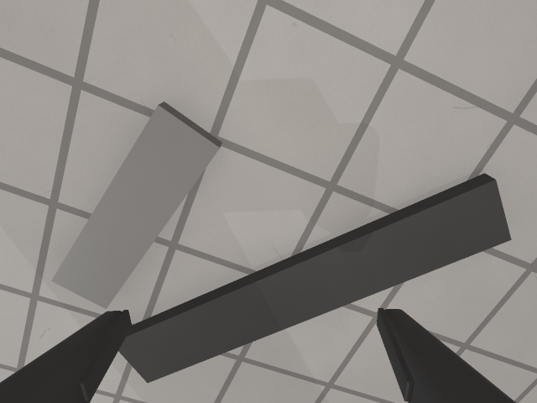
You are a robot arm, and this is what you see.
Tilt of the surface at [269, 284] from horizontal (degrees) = 0
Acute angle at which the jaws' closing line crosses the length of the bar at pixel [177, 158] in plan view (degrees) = 51
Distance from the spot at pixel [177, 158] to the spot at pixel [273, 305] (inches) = 3
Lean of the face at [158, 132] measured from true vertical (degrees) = 90
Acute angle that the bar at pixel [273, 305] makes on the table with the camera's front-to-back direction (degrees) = 65
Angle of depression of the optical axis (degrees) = 66
